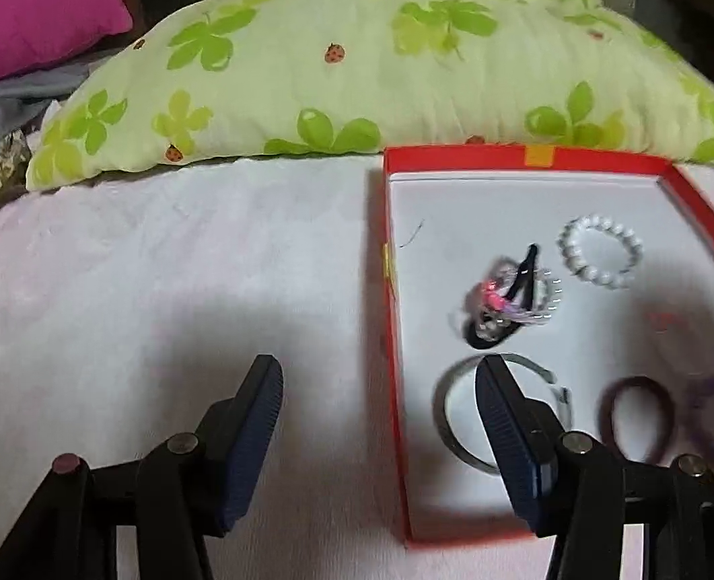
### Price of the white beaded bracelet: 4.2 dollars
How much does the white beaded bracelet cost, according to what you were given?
The white beaded bracelet costs 4.2 dollars.

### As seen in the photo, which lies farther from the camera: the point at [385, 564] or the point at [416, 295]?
the point at [416, 295]

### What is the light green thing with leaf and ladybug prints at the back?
A pillow

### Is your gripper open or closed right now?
Open

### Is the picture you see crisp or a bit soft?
A bit soft

